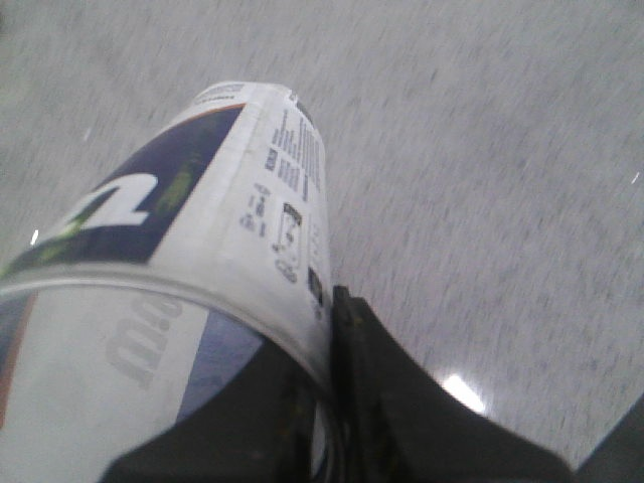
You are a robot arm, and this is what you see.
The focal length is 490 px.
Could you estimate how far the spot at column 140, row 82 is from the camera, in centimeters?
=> 36.5 centimetres
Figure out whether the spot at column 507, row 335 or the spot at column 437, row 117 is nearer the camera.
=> the spot at column 507, row 335
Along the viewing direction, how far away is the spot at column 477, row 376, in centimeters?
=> 29.8 centimetres
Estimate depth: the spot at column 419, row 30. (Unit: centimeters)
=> 38.2 centimetres
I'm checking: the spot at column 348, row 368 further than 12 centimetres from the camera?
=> no
